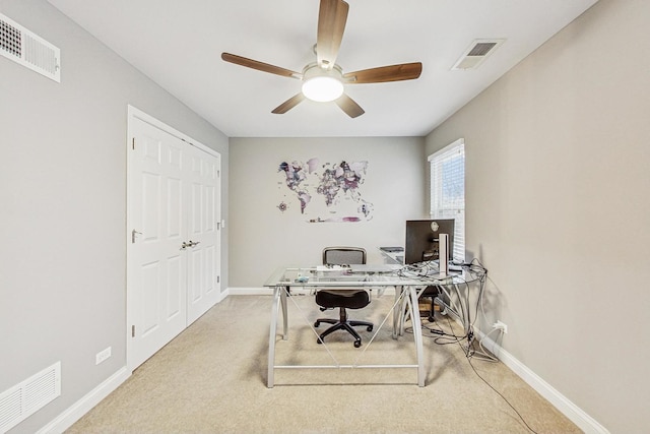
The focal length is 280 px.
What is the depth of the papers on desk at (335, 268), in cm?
274.6
